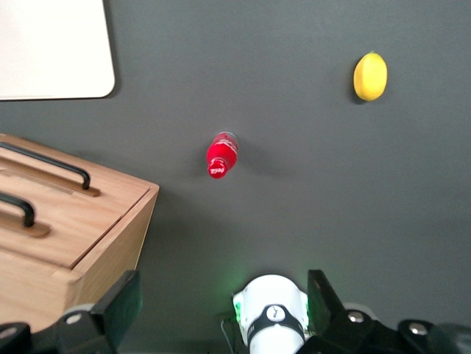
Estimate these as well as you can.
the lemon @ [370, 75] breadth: 55 mm
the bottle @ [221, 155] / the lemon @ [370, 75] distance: 310 mm
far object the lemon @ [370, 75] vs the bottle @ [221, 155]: The lemon
